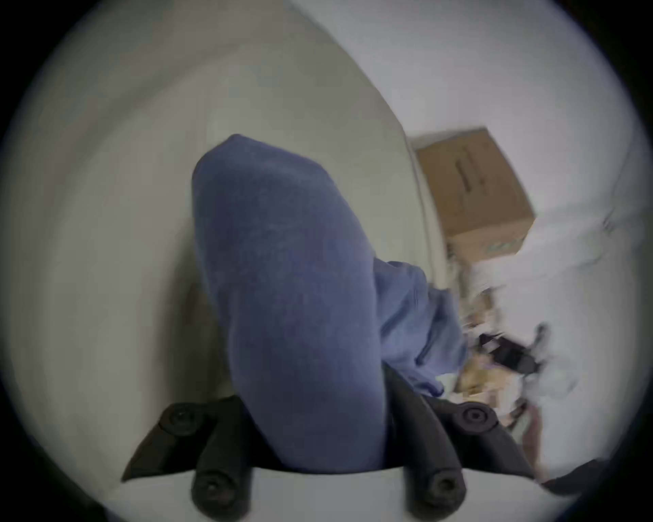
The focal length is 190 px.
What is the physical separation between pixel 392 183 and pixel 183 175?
0.915 ft

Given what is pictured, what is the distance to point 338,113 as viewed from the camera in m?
0.185

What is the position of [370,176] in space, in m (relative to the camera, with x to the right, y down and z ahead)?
(0.050, -0.098, 0.205)

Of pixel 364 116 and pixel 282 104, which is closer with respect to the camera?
pixel 282 104

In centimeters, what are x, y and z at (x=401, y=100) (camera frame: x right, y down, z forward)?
(35.2, -76.4, 66.1)

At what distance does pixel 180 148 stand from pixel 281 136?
0.222ft

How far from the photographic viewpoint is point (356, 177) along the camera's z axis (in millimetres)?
176

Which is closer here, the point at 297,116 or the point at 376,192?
the point at 297,116

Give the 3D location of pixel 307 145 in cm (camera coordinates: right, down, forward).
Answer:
(-1.4, -8.6, 12.7)

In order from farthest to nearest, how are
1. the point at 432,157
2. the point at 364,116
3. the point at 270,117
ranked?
1. the point at 432,157
2. the point at 364,116
3. the point at 270,117

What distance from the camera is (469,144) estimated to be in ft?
2.416

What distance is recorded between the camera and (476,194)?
2.291ft

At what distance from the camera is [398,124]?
0.625 meters

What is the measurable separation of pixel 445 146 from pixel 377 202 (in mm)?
1076

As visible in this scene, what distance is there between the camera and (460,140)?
778mm

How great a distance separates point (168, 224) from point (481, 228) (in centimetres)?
96.4

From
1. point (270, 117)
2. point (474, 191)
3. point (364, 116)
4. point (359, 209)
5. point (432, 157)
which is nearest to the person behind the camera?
point (270, 117)

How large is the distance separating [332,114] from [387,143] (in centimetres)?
20.4

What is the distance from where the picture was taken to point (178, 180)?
6.0 centimetres

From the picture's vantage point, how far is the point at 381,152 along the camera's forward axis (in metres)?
0.269

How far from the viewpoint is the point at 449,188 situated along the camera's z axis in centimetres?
80.2

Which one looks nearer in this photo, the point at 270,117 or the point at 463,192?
the point at 270,117

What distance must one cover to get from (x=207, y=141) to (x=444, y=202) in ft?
3.301
